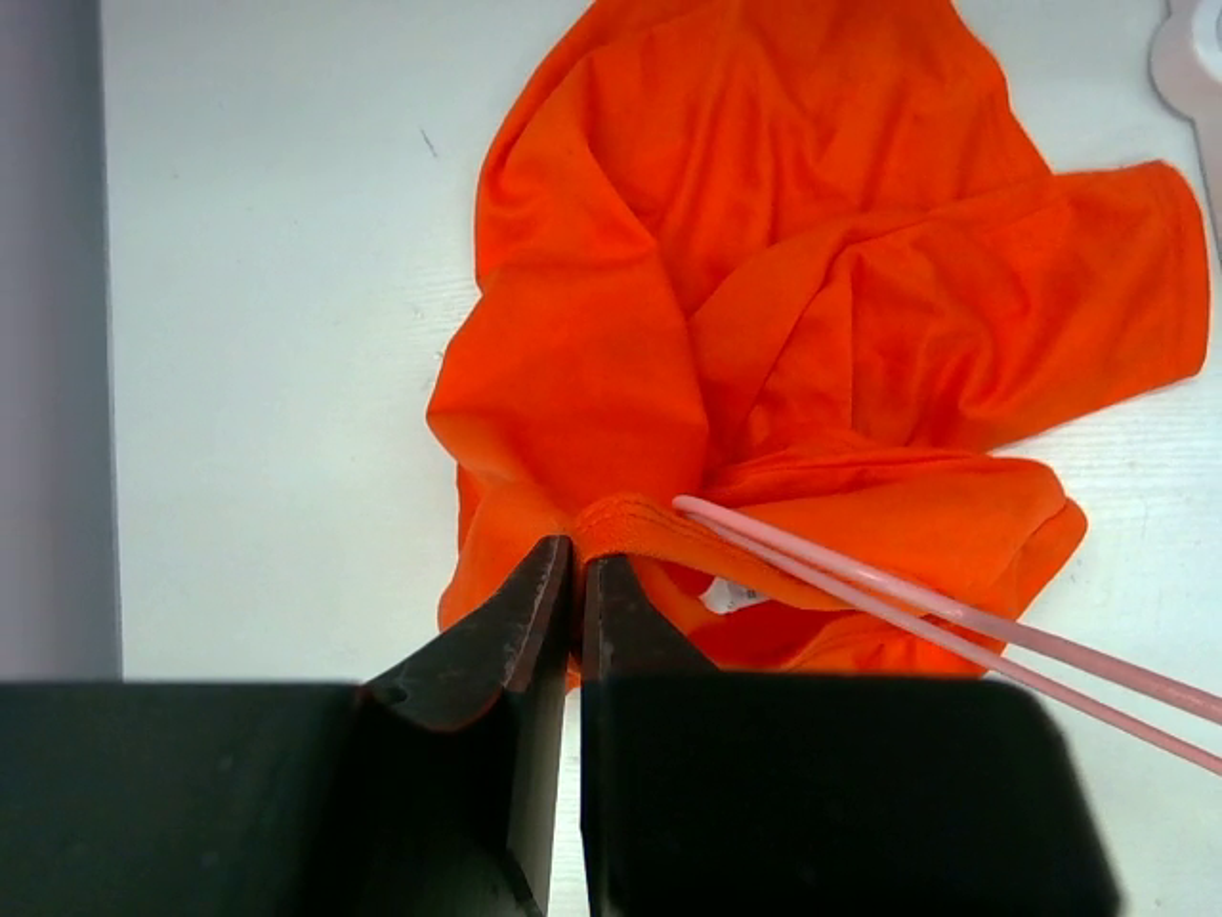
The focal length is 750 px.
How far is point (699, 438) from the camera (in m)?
0.30
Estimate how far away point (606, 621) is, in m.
0.10
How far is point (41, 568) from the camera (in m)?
0.41
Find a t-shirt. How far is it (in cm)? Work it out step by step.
Pixel: (766, 285)
Edge pixels: (465, 324), (1207, 345)
Span in the image = sqrt((1207 - 465)**2 + (345 - 324)**2) = 742 px
Real span ~ 32.8 cm
Depth = focal length * real span / span in the image = 750 * 32.8 / 742 = 33.2 cm
